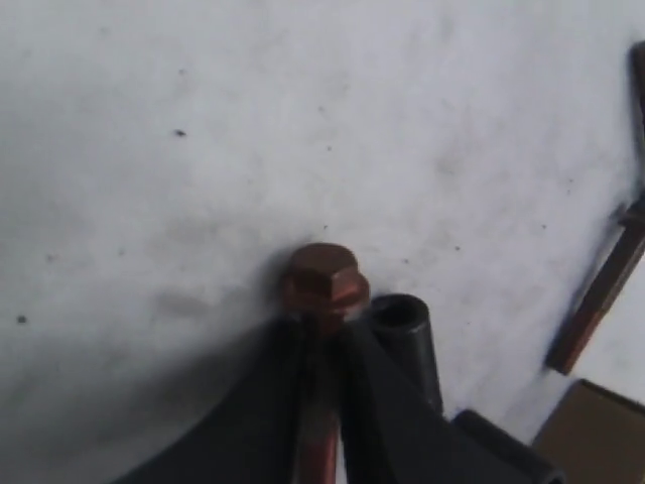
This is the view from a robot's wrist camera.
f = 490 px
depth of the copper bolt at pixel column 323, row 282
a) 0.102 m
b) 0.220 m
a) 0.102 m
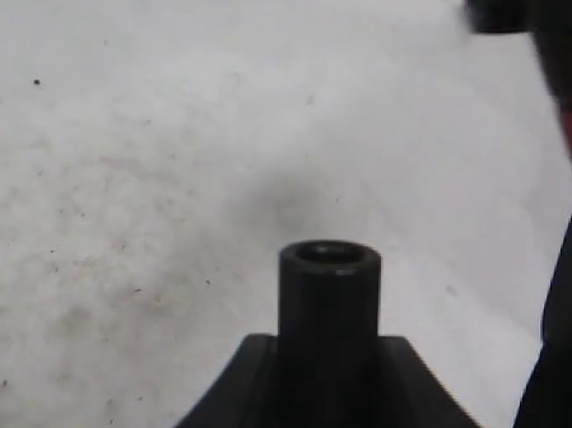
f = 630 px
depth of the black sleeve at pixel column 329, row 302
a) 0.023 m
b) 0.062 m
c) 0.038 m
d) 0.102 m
d) 0.102 m
